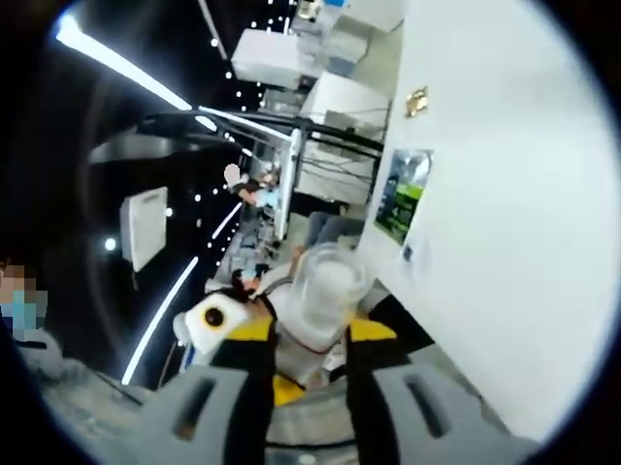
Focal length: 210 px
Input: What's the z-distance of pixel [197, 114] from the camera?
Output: ~49.0 centimetres
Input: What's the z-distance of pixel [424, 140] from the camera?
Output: ~27.2 centimetres
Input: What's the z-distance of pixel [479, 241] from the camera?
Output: ~16.3 centimetres
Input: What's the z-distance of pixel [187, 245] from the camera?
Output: ~386.9 centimetres
